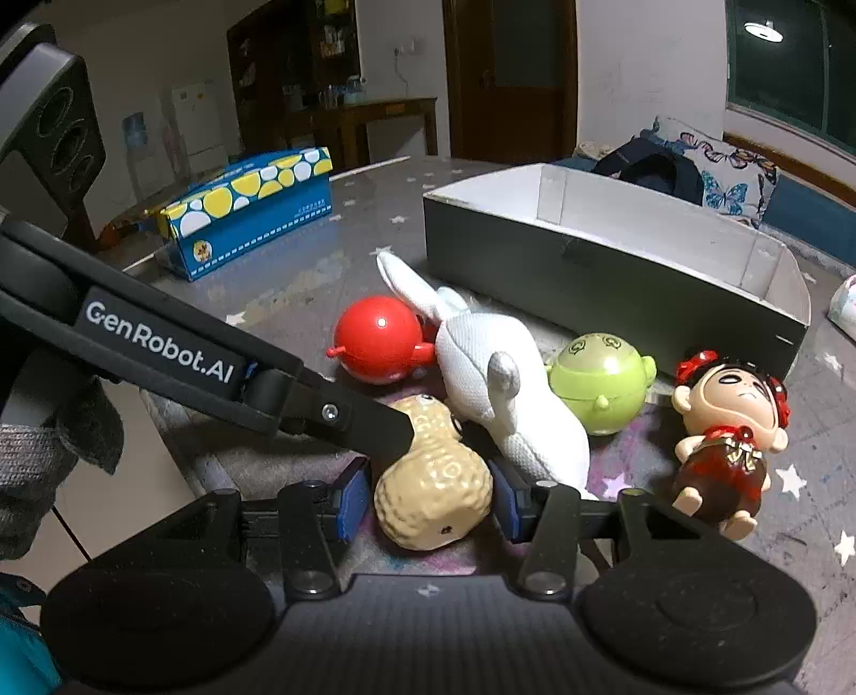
If the green alien toy at 598,375 and the tan peanut toy at 432,495 traded places in a tray, with the green alien toy at 598,375 moving to where the tan peanut toy at 432,495 is, which way in the image would the green alien toy at 598,375 move, right or left?

Left

From the viewpoint of someone looking back toward the camera, is the dark backpack at 643,162 on their left or right?

Left

Which side of centre would the green alien toy at 598,375 appear on in a copy of this photo wrongly mirrored left-to-right twice, left or right?

Right

